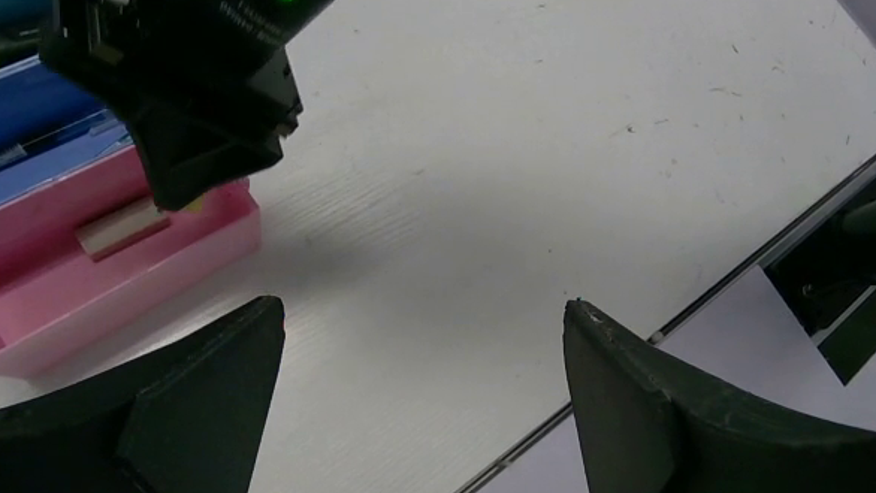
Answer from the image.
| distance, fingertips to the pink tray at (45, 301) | 33 centimeters |
